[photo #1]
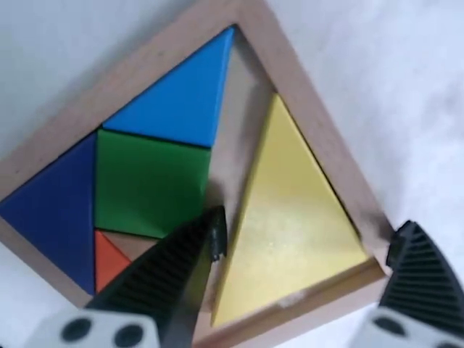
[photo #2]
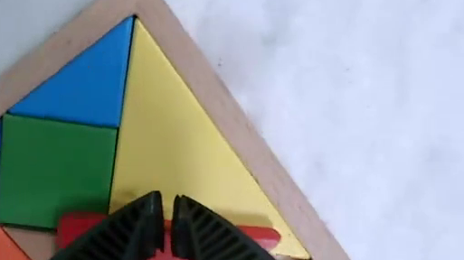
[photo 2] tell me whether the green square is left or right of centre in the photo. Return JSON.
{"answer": "left"}

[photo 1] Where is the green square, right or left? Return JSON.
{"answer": "left"}

